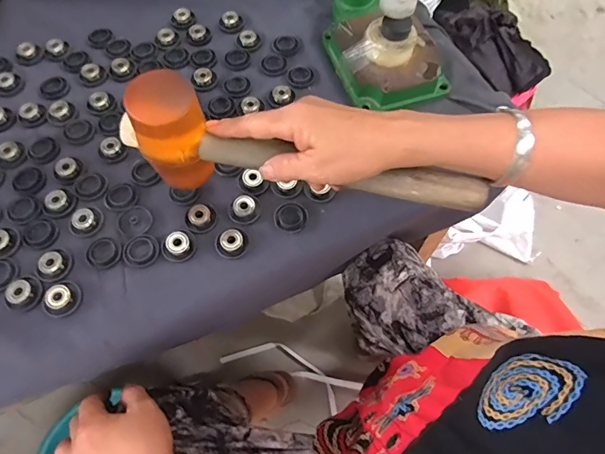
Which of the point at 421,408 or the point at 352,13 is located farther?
the point at 352,13

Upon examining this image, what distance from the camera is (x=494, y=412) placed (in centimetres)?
27.2

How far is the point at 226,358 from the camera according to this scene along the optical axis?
0.829 meters

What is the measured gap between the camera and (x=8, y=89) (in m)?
0.506

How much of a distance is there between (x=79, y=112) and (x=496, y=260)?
85.1cm

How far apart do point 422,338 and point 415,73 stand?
0.305m

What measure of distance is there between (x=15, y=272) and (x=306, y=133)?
31.7 centimetres

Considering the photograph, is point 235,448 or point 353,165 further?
point 235,448

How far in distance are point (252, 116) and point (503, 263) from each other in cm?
79.8

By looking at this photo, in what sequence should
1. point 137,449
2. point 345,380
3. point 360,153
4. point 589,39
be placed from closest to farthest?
1. point 360,153
2. point 137,449
3. point 345,380
4. point 589,39

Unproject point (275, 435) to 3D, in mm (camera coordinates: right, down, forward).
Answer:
(-29, 226, 450)

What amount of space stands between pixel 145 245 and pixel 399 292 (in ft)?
0.916

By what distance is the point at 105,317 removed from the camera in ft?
1.275

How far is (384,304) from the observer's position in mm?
483

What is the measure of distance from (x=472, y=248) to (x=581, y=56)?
0.737 meters

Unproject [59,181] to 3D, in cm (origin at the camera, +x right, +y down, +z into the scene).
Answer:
(-26.0, -4.9, 44.4)

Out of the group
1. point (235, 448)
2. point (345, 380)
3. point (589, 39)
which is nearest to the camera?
point (235, 448)

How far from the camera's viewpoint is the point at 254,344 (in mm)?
843

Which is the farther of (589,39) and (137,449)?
(589,39)

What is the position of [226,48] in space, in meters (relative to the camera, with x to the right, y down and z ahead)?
(-0.097, -0.228, 0.528)

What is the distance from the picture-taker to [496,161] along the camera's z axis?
12.08 inches

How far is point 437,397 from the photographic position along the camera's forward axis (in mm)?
351

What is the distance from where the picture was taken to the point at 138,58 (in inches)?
20.59
